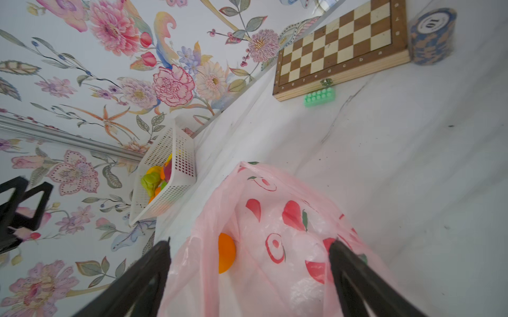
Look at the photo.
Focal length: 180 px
how much do we translate the arm in the plane perpendicular to the gripper's axis to target the chessboard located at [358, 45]
right 0.187 m / up 0.105 m

Looking at the image, does the orange located at [226, 243] sit to the right of the end effector?
no

How far ahead along the tool axis is the chessboard from the TCP?
approximately 0.288 m

